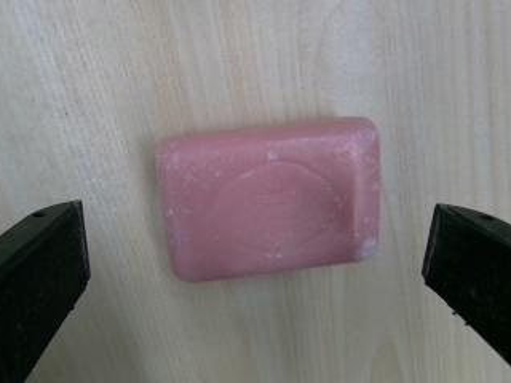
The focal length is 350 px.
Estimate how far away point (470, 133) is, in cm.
14.4
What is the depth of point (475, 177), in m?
0.149
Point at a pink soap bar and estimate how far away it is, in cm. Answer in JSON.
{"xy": [270, 189], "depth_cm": 11.5}
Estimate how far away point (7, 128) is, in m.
0.133
